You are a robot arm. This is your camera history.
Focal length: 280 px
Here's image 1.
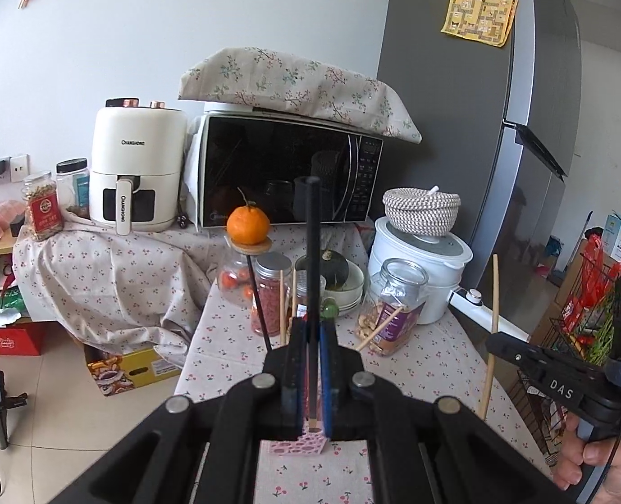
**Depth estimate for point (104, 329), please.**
Approximately 51.6 centimetres.

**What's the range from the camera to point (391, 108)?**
Its depth is about 61.1 centimetres.

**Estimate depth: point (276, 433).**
6.6 centimetres.

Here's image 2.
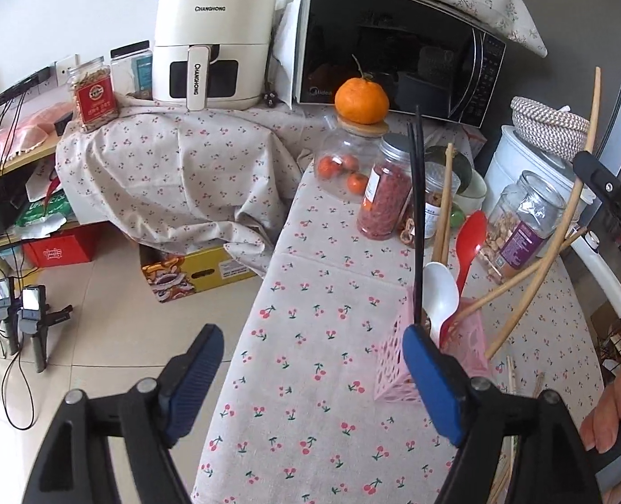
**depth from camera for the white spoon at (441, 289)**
Around 19.3 centimetres.

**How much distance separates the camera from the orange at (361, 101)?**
I'd estimate 34.7 centimetres.

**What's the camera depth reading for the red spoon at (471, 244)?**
20.0 centimetres from the camera.

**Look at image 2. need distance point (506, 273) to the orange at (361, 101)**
I'd say 33.3 centimetres.

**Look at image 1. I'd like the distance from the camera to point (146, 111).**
The depth is 44.7 centimetres.

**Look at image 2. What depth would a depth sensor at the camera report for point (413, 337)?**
Around 10.4 centimetres.

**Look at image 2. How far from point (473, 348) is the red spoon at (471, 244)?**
Best guess: 8.9 centimetres.

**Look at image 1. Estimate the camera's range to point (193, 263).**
Approximately 60.1 centimetres.

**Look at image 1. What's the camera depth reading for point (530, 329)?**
The depth is 104.9 centimetres.

